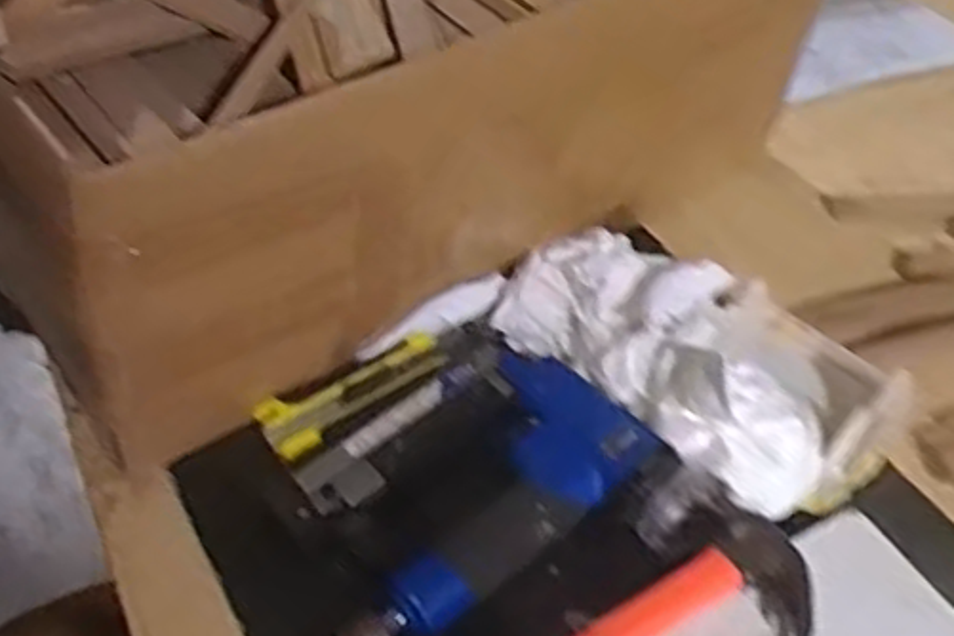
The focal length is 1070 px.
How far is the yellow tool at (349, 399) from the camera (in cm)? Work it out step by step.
Edges: (266, 441), (439, 337)
Real size across the line of sight ≈ 12.0 cm
Apparent size = √((439 - 266)² + (441 - 337)²) = 202 px
Depth = focal length × real size / apparent size = 1070 × 12.0 / 202 = 63.6 cm
